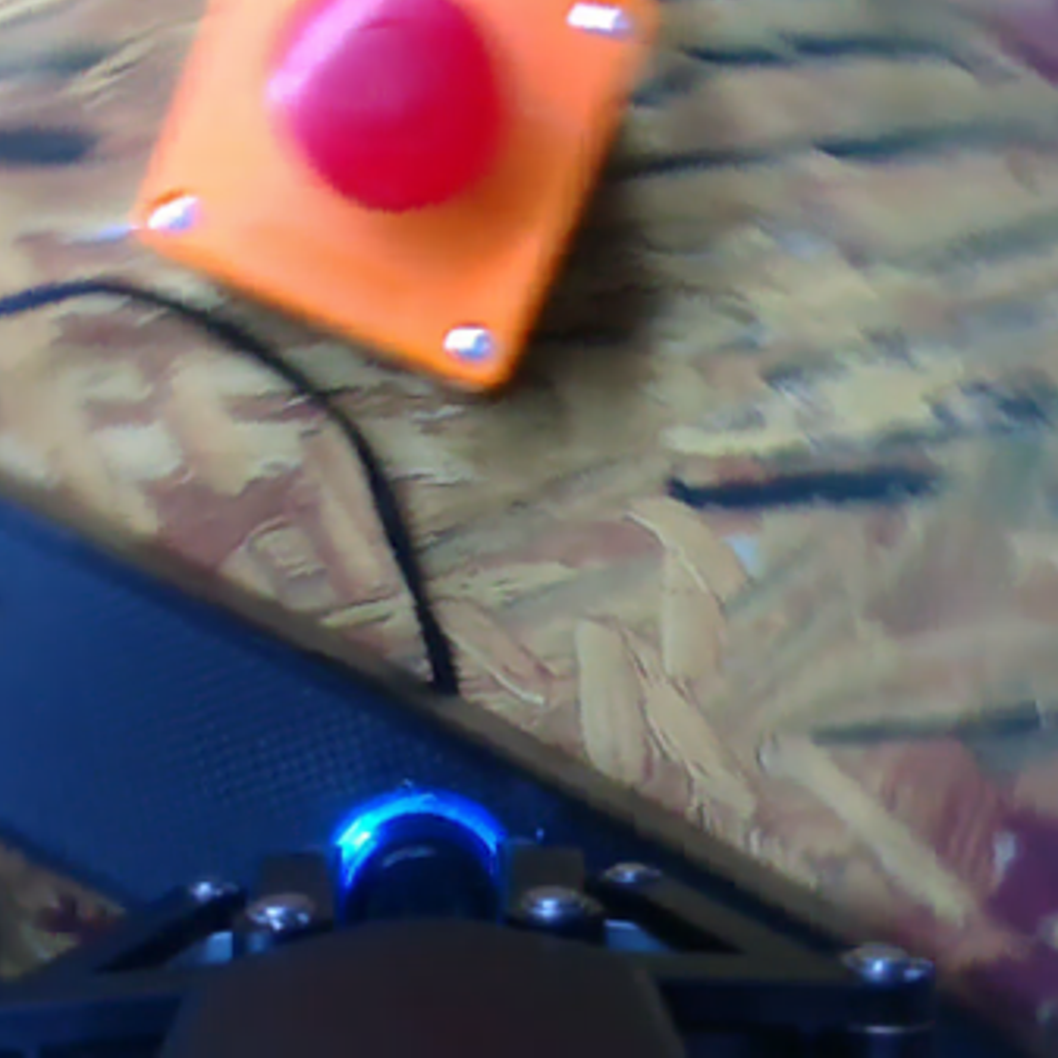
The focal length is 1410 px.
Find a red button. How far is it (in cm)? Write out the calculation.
Position in the image: (381, 89)
Opposite edges: (303, 150), (478, 34)
Apparent span = sqrt((478 - 303)^2 + (150 - 34)^2) = 210 px
True span ≈ 3.5 cm
Depth = focal length * true span / apparent span = 1410 * 3.5 / 210 = 23.5 cm
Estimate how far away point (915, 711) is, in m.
0.324
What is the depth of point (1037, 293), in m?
0.324
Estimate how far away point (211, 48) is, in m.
0.258
